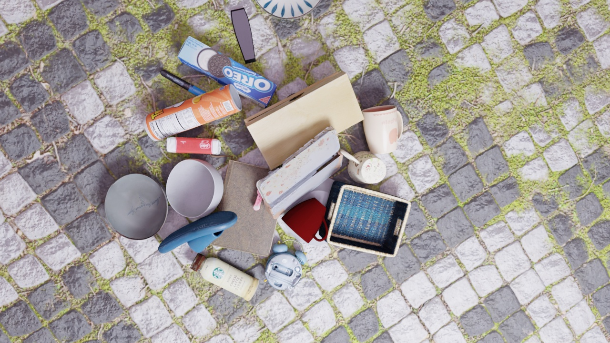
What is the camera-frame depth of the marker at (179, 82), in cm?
101.1
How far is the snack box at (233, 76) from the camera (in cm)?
100.0
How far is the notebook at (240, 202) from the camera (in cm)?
104.2
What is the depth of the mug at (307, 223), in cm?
100.9
